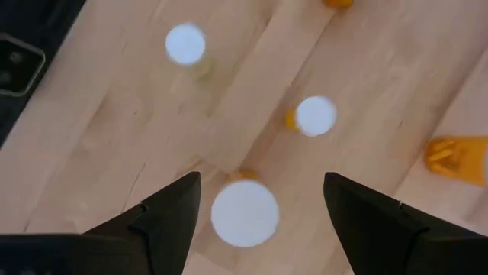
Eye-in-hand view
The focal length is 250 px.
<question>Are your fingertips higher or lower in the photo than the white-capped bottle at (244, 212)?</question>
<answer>Higher</answer>
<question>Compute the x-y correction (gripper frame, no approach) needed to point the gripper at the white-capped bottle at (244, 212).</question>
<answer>Left by 0.4 inches, down by 1.7 inches</answer>
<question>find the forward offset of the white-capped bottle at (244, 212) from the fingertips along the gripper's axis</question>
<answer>1.5 inches</answer>
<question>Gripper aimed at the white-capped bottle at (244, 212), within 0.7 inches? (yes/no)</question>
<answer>No</answer>
